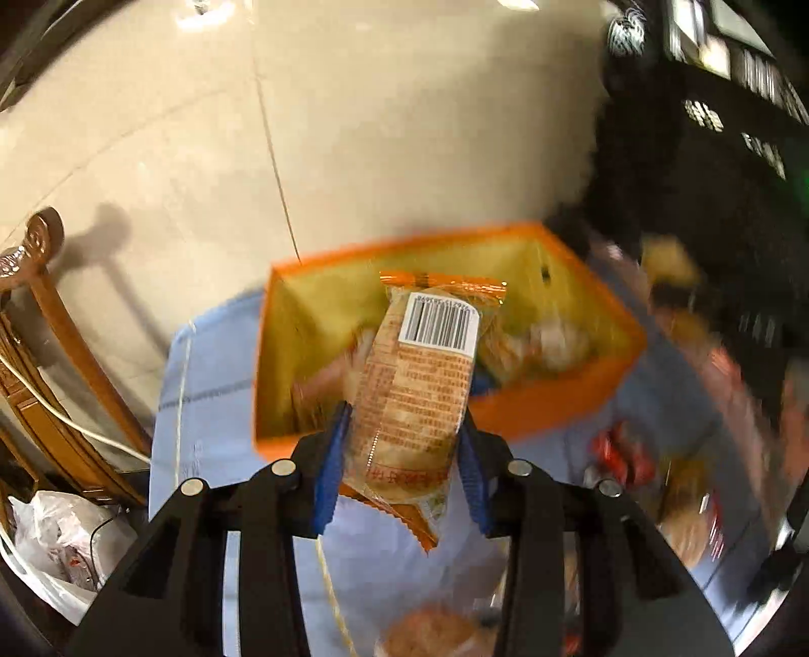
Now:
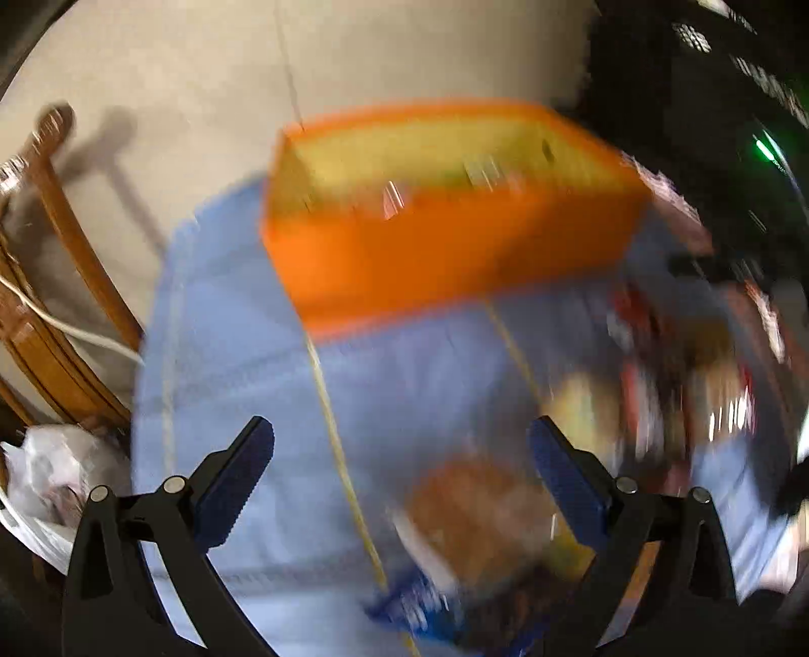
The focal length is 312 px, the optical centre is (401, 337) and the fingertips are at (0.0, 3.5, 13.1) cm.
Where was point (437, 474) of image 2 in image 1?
[410, 618]
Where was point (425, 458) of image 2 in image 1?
[403, 601]
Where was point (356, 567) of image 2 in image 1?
out of view
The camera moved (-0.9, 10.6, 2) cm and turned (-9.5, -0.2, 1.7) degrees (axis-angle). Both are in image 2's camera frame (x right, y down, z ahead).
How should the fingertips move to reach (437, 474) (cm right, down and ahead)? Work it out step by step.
Match in image 1: (410, 618)
Lens distortion: too large to triangulate
Depth ≈ 20.9 cm
Right of the camera ≈ 2.7 cm
Down from the camera ≈ 9.9 cm
From the fingertips = (right, down, depth) − fingertips = (2.7, 9.9, 20.9) − (0.0, 3.5, 13.1) = (2.7, 6.4, 7.8) cm
Between the fingers? no
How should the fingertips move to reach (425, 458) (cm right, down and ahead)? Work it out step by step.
Match in image 1: (403, 601)
Lens distortion: too large to triangulate
Depth ≈ 21.9 cm
Right of the camera ≈ 1.8 cm
Down from the camera ≈ 8.9 cm
From the fingertips = (right, down, depth) − fingertips = (1.8, 8.9, 21.9) − (0.0, 3.5, 13.1) = (1.8, 5.4, 8.8) cm
Between the fingers? no
